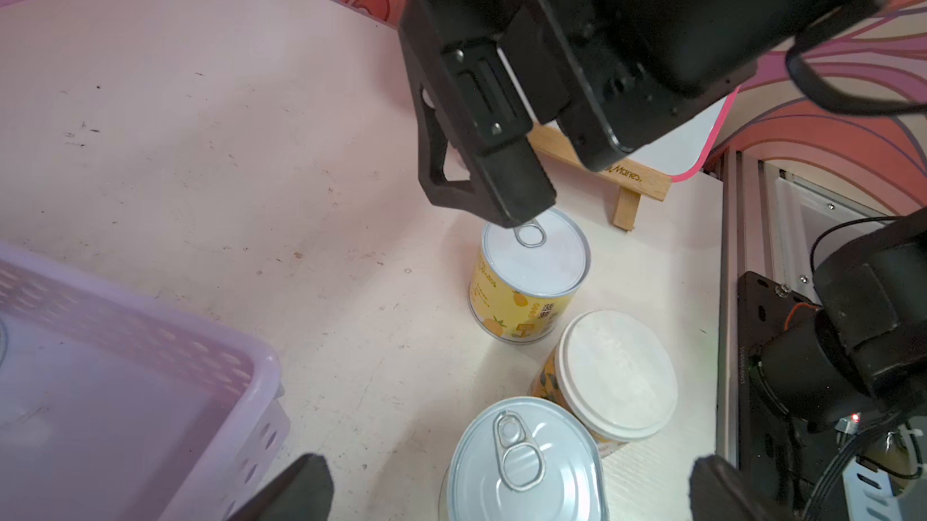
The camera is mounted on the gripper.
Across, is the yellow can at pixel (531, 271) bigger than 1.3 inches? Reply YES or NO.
YES
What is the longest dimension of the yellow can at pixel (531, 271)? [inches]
3.6 inches
